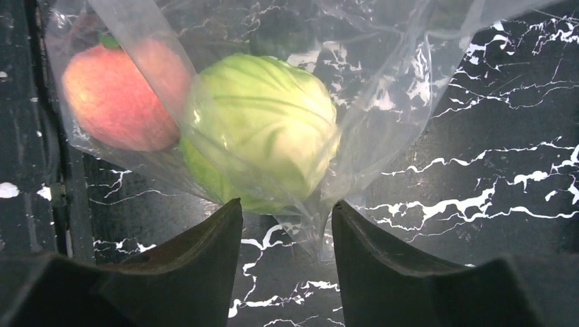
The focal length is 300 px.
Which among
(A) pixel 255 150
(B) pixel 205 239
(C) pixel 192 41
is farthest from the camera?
(C) pixel 192 41

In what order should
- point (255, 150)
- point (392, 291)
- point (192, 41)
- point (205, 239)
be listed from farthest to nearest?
point (192, 41) → point (255, 150) → point (205, 239) → point (392, 291)

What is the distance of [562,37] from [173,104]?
1.004 feet

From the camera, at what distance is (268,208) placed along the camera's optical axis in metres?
0.171

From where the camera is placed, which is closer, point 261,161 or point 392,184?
point 261,161

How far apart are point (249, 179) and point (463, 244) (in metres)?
0.195

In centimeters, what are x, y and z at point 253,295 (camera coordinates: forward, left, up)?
(24.0, 3.0, -10.5)

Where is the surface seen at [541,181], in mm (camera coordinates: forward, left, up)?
(244, -209, -13)

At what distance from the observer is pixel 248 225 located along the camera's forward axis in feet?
0.780

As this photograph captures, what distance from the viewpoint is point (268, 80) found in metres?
0.159

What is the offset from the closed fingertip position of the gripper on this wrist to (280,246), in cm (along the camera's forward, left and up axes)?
(9.0, 0.5, -4.6)

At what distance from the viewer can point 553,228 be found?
9.67 inches

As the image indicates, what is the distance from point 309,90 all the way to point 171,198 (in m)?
0.144

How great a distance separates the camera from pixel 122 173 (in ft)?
0.765

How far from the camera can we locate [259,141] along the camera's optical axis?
0.153 metres

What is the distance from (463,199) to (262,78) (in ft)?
0.635

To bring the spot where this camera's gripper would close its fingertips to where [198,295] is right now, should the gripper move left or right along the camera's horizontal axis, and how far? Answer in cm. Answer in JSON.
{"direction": "left", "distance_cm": 2.3}

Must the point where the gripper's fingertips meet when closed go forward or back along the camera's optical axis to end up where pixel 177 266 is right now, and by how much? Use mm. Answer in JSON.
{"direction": "back", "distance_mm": 83}

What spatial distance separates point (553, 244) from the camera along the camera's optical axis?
0.246 m

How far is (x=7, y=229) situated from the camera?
0.767ft

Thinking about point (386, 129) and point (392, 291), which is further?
point (386, 129)

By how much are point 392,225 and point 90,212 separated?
0.800 feet

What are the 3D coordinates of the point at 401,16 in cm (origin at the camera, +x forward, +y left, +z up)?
(23.5, -8.9, 12.0)

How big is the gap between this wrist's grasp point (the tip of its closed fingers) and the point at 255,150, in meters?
0.032

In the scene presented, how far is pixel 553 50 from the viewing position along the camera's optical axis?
23.9 cm

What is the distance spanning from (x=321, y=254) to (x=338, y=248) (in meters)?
0.114

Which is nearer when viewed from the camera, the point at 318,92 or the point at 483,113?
the point at 318,92
